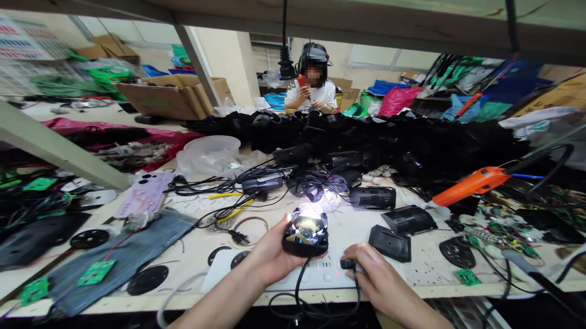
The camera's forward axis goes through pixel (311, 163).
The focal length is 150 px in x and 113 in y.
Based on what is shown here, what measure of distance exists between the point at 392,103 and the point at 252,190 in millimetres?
2538

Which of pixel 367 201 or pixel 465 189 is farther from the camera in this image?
pixel 367 201

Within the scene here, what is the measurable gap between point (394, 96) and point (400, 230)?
8.064 feet

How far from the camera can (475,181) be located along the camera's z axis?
0.936 ft

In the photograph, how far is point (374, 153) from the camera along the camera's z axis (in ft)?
1.92

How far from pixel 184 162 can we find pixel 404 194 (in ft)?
2.35

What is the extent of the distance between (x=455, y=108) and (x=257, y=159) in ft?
9.90

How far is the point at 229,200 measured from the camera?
41.8 centimetres

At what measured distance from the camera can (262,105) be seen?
71.18 inches

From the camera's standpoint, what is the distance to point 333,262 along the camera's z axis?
0.29m

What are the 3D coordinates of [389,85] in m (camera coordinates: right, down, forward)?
(1.230, -1.625, 2.285)

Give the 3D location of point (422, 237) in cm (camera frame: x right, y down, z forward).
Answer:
(29.2, 25.9, 38.1)

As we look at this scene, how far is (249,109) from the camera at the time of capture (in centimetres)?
95.1

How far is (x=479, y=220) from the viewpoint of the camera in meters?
0.39

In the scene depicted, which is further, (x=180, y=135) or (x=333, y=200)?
(x=180, y=135)

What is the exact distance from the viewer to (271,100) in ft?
6.08

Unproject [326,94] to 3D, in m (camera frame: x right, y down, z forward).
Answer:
(0.123, -0.743, 1.176)

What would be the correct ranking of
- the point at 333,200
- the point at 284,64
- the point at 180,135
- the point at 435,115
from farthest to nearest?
the point at 435,115, the point at 180,135, the point at 333,200, the point at 284,64

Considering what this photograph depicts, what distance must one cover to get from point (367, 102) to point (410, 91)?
0.73 meters

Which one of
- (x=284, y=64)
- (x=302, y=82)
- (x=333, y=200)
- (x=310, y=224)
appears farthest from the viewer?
(x=302, y=82)

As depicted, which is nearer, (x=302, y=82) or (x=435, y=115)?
(x=302, y=82)

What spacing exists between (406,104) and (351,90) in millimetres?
1022

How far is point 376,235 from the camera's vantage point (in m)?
0.35
